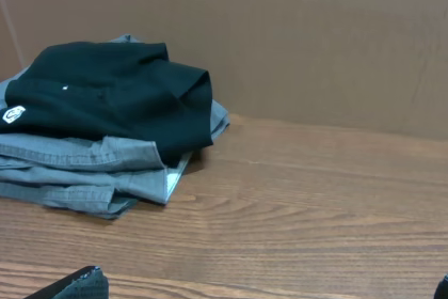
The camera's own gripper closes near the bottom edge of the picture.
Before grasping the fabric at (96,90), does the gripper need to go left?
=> Yes.
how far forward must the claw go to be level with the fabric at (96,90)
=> 0.321 m.
